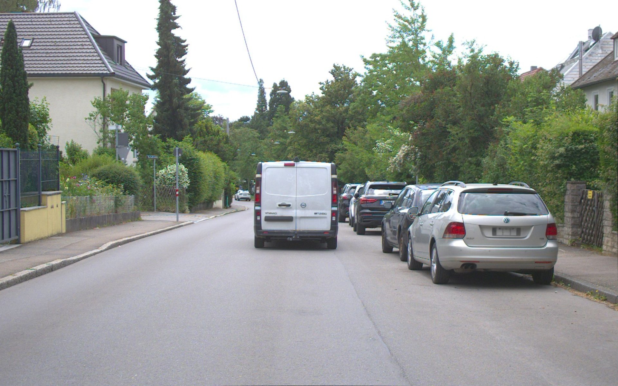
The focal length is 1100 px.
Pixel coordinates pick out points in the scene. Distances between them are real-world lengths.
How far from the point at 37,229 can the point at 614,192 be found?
42.1 feet

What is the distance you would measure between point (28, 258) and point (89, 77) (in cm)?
4067

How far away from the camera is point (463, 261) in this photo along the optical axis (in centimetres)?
1522

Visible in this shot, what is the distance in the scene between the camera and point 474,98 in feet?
114

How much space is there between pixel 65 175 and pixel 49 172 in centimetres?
41

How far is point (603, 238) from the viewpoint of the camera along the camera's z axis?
2210 centimetres

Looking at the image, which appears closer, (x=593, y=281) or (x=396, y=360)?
(x=396, y=360)

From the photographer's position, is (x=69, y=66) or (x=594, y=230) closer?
(x=594, y=230)

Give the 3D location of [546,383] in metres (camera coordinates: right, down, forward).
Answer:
(1.79, 1.45, 8.27)

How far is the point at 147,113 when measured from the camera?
57509 mm

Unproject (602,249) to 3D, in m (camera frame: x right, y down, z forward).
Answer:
(6.01, 1.22, 22.41)

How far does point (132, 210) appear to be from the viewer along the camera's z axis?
132ft

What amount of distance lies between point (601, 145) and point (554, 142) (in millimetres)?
1428

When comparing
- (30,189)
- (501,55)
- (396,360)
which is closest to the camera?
(396,360)

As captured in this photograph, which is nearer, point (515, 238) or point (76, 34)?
point (515, 238)

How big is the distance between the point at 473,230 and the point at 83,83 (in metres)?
48.2

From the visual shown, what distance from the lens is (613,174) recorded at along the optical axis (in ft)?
65.9

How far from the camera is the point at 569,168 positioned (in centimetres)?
2396

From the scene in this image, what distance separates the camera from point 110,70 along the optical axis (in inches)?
2370

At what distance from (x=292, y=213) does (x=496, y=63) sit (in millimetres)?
14602

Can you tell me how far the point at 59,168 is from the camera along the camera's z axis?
2871 centimetres

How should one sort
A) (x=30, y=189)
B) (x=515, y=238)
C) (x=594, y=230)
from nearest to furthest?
(x=515, y=238), (x=594, y=230), (x=30, y=189)

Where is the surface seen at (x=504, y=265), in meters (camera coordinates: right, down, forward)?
(2.70, 1.04, 15.09)
